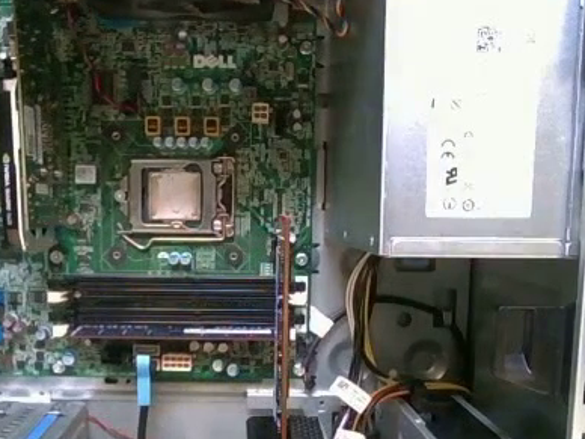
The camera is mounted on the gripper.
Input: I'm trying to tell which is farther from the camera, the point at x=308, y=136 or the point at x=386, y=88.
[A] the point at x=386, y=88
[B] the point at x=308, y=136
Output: B
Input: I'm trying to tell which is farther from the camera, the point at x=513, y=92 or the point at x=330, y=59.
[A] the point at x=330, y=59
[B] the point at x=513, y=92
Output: A
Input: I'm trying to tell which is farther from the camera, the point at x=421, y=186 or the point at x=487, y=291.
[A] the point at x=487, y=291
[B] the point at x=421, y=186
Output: A
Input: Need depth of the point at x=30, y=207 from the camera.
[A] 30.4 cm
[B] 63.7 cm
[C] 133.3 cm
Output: A
